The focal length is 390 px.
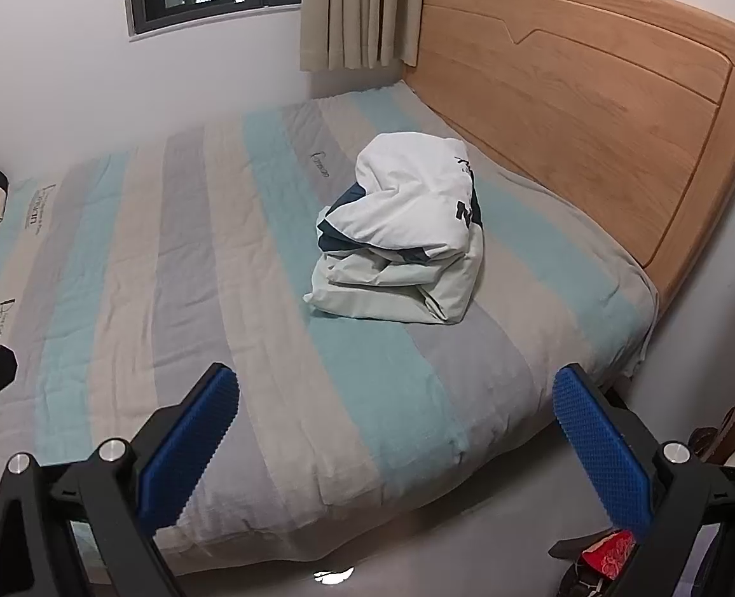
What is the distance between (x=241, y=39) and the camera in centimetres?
114.2

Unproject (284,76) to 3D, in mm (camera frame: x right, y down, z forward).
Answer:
(-334, -836, 1302)

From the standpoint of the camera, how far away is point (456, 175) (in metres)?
0.686

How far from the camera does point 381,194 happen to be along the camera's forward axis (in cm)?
67.4

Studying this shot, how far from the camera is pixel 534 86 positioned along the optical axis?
2.745 ft

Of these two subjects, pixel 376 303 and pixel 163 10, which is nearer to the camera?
pixel 376 303

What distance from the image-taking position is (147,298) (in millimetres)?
739

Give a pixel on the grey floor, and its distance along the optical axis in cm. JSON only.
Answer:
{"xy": [389, 533], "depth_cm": 85.5}

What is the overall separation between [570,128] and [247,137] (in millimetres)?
1015

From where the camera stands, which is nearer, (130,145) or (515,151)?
(515,151)

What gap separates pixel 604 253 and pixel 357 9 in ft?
3.716

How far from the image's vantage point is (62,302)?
2.384 ft

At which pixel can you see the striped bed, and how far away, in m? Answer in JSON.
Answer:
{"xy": [135, 253], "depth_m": 0.847}

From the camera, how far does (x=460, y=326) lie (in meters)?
0.649

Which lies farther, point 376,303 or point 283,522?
point 376,303

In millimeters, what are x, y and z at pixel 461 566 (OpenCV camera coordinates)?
(213, 670, 781)

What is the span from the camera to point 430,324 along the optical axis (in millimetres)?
659

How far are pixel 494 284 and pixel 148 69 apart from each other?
53.51 inches

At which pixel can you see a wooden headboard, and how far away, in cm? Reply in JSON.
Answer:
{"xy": [580, 88], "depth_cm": 70.7}

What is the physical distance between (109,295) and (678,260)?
1.222 meters
